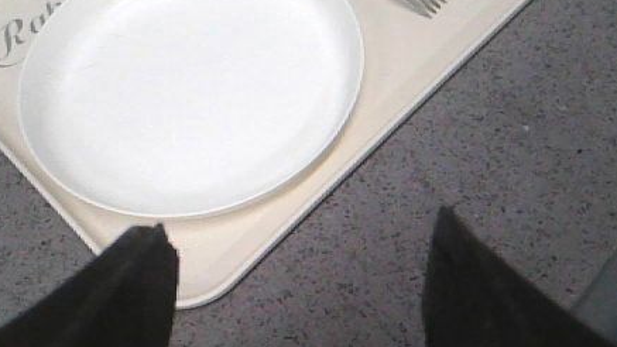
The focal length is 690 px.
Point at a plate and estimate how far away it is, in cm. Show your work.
Location: (191, 81)
Edges: (20, 93), (362, 65)
Span in pixels = √((362 − 20)² + (93 − 65)²) = 343 px
True span ≈ 18.0 cm
Depth = focal length × true span ÷ span in pixels = 690 × 18.0 ÷ 343 = 36.2 cm
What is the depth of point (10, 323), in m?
0.08
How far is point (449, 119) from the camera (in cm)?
35.5
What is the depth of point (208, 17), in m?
0.41
